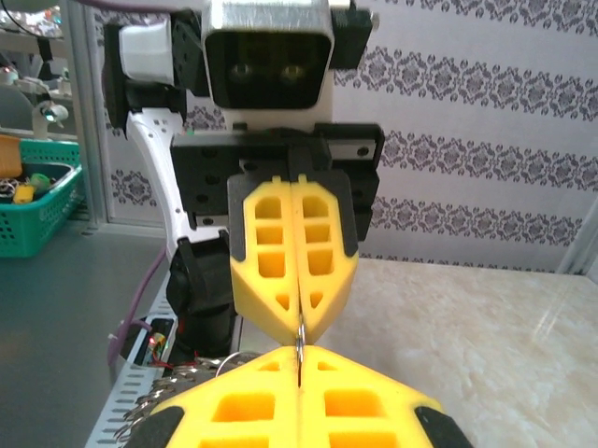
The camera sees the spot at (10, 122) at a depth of one hundred eight centimetres.
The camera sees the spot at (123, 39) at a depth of forty-one centimetres.
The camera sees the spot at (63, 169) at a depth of sixty-eight centimetres.
